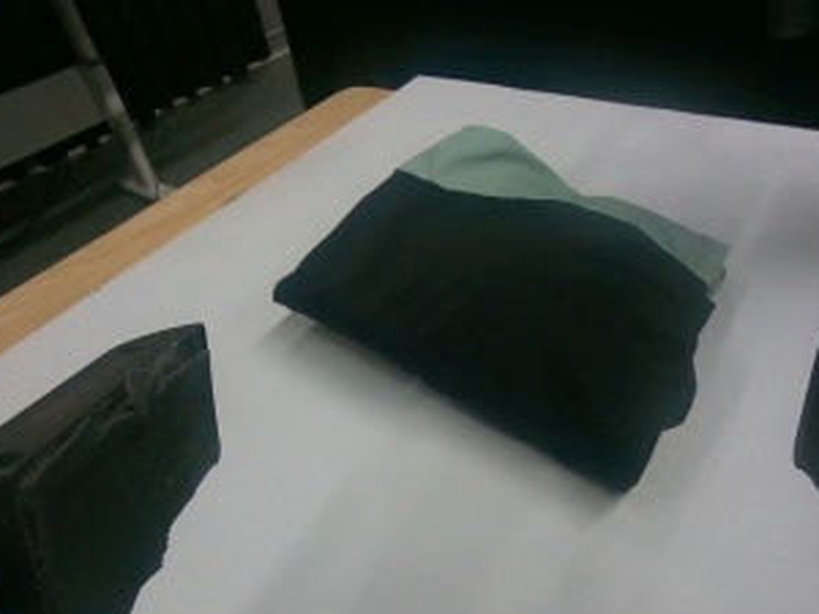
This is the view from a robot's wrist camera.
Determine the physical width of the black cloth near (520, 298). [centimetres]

11.2 cm

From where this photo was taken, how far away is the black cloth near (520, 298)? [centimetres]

26.8 cm

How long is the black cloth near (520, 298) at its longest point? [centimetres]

19.9 cm

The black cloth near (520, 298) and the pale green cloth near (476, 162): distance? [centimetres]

11.1 cm

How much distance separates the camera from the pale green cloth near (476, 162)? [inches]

13.4 in

